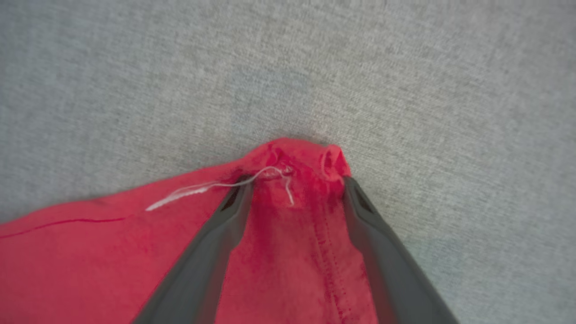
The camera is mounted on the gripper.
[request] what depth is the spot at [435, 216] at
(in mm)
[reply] 95 millimetres
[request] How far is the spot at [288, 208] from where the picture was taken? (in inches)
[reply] 3.9 inches
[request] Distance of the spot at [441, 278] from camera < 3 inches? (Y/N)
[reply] N
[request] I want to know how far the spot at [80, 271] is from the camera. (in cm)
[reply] 10.3 centimetres
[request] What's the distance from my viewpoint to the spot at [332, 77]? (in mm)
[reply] 83 millimetres
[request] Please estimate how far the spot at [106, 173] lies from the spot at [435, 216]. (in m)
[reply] 0.144 metres
